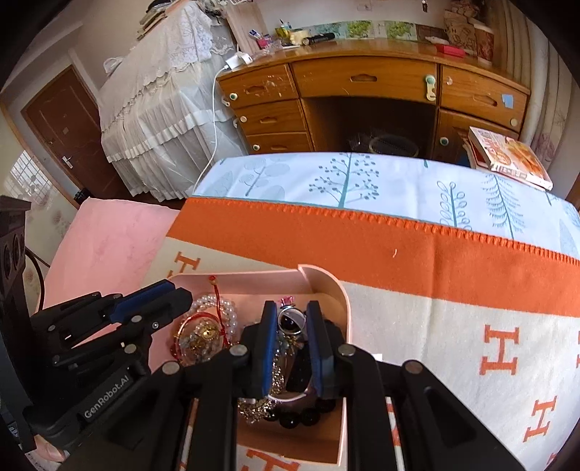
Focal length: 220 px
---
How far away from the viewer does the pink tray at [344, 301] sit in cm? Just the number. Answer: 13.4
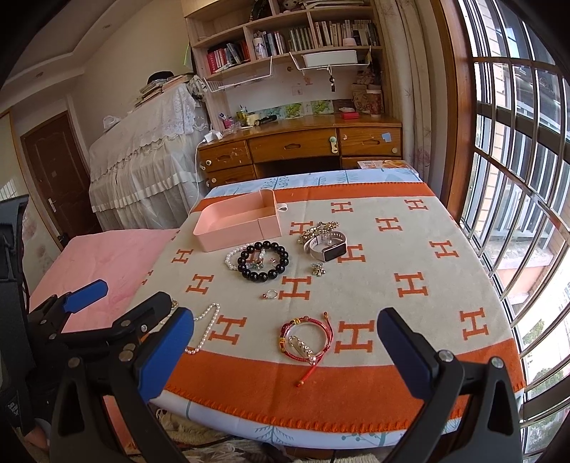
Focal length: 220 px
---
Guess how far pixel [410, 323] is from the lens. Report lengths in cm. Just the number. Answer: 23.3
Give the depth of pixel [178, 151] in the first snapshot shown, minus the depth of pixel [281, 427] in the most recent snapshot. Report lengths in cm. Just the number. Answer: 90.0
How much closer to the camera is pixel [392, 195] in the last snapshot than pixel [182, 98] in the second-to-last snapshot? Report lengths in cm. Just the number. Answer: 26.3
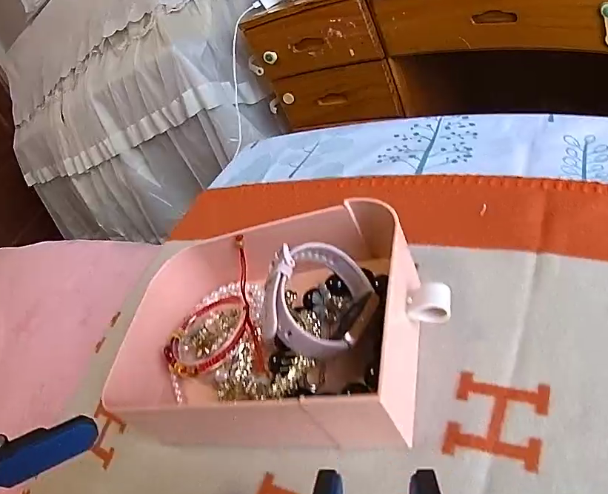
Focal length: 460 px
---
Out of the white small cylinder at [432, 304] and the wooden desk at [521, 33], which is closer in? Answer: white small cylinder
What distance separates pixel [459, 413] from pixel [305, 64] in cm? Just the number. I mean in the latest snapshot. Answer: 100.6
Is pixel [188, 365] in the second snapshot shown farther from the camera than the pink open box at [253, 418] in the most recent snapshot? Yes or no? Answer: yes
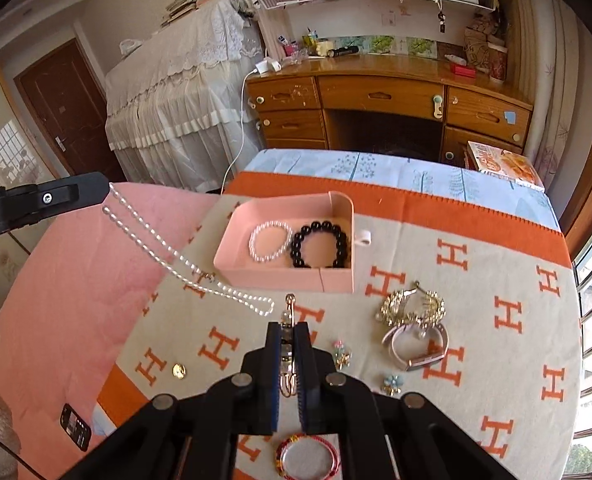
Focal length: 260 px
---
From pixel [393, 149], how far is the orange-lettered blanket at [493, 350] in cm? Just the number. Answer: 120.6
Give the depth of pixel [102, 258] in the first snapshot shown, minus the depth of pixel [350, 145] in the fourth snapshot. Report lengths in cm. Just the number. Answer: -66.0
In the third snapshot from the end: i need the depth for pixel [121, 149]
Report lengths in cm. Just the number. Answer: 130.7
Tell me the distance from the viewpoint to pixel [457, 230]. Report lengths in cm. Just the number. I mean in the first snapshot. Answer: 17.5
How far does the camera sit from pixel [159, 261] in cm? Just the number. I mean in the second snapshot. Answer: 44.8
